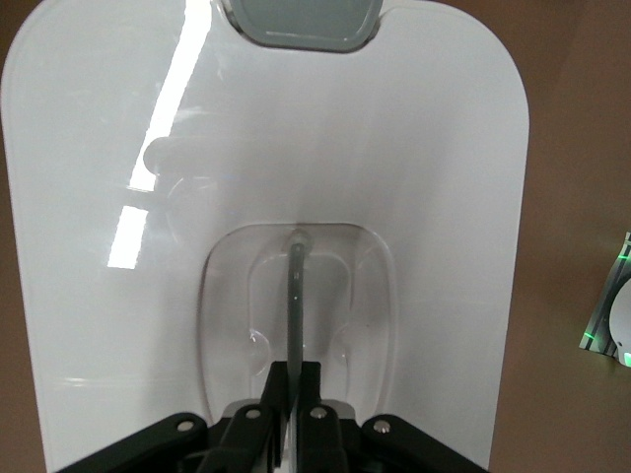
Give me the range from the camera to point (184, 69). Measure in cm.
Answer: 17.2 cm
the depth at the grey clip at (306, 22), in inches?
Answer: 7.0 in
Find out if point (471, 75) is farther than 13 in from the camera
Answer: no
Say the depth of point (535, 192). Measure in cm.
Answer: 51.7 cm
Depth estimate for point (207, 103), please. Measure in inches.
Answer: 7.1 in
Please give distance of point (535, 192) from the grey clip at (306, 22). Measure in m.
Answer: 0.457 m
